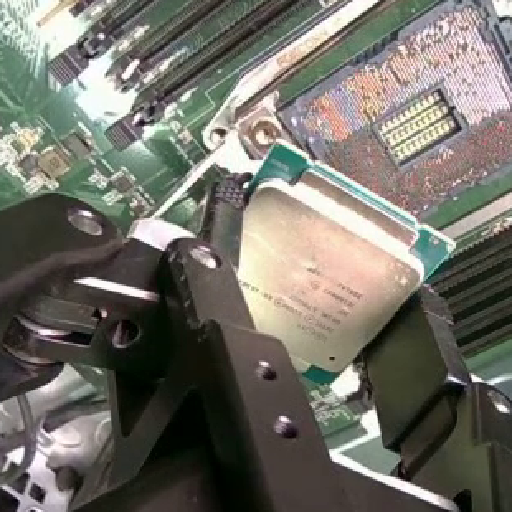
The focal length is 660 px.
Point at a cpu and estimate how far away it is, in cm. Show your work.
Position in the image: (334, 279)
Opposite edges: (241, 222), (392, 316)
Apparent size = √((392 − 241)² + (316 − 222)²) = 178 px
True size ≈ 4.1 cm
Distance from the camera = focal length × true size / apparent size = 660 × 4.1 / 178 = 15.2 cm
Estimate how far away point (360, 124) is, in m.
0.178
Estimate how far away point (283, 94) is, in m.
0.174
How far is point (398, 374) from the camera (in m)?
0.142
